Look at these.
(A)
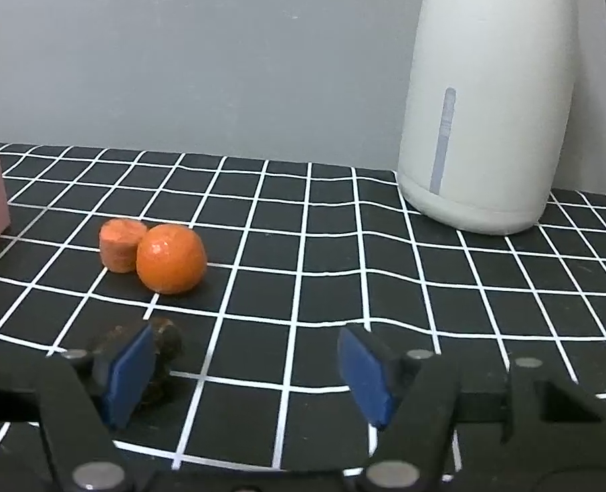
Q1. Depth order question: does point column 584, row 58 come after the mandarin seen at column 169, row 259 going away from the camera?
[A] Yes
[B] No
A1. A

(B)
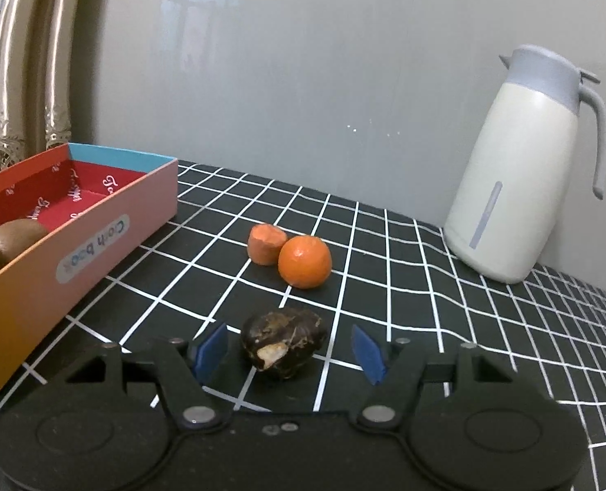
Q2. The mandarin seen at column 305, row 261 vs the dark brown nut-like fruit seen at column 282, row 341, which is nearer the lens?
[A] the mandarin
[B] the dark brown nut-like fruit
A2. B

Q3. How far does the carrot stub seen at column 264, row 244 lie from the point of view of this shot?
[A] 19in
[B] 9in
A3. B

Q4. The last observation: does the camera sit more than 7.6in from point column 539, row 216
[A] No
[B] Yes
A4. B

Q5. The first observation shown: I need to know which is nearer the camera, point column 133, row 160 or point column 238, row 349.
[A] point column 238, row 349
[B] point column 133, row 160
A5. A

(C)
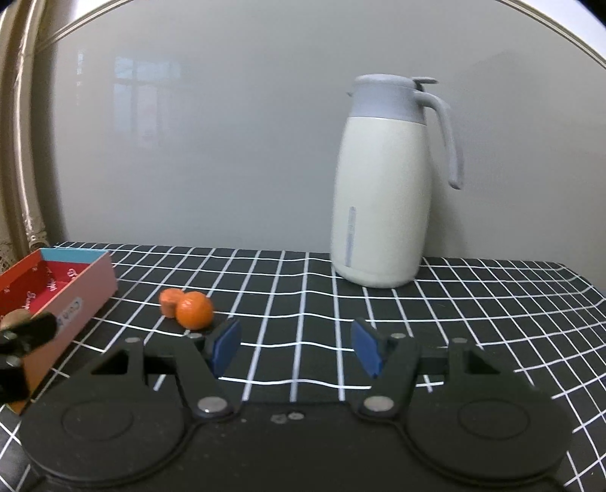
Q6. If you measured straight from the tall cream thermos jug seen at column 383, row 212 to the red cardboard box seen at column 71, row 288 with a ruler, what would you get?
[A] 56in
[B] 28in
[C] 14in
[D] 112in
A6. C

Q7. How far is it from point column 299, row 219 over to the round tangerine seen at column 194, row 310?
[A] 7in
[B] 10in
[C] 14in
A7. B

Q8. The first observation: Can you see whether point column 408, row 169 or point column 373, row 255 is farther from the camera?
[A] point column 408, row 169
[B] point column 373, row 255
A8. A

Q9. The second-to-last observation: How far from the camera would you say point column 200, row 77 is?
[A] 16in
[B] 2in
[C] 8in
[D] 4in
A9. A

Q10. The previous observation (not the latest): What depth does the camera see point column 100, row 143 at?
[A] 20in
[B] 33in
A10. A

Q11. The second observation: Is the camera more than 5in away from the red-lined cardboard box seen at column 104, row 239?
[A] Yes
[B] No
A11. A

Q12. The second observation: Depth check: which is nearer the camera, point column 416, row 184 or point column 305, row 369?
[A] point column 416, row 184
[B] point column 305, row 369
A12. B

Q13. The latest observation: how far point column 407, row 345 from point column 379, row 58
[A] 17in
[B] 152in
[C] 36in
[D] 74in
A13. A

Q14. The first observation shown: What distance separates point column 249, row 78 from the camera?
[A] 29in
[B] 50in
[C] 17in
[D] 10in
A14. C

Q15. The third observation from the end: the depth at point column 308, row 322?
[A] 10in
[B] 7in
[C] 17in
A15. A

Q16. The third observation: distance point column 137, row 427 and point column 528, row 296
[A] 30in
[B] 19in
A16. B

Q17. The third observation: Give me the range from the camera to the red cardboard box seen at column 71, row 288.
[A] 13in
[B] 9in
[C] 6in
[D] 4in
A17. B

